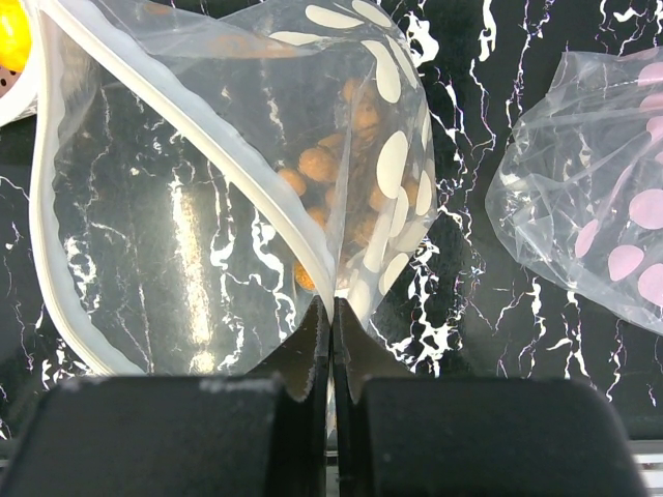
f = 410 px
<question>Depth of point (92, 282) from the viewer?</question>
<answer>About 36.6 centimetres from the camera.</answer>
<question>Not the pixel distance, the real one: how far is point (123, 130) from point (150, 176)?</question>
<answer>I'd say 4.2 centimetres.</answer>
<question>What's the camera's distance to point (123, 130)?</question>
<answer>Estimated at 33.7 centimetres.</answer>
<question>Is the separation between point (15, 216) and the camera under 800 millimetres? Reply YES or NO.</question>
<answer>YES</answer>
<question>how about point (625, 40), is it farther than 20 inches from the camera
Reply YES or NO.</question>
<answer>NO</answer>
